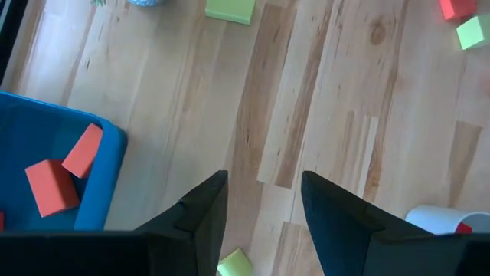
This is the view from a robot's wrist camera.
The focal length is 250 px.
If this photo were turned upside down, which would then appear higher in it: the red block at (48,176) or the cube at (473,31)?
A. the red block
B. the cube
A

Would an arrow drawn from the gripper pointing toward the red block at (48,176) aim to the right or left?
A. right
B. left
B

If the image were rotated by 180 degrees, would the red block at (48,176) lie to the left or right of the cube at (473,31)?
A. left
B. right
B

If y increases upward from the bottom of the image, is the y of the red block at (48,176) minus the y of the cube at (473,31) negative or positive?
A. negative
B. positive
A

